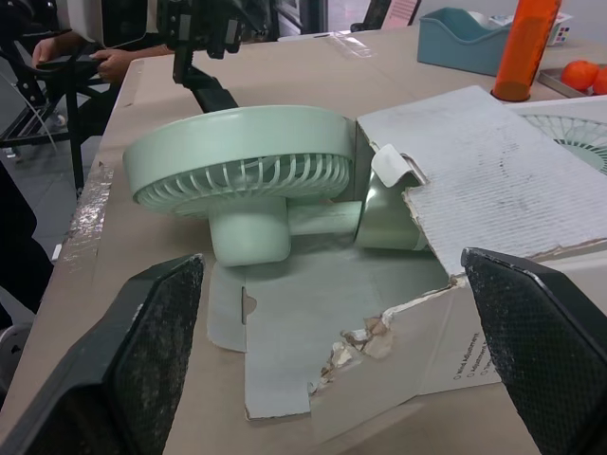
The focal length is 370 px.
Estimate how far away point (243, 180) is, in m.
0.183
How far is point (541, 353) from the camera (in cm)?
6.9
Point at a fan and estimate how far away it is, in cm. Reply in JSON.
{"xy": [251, 170], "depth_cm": 18.2}
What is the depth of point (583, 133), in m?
0.207
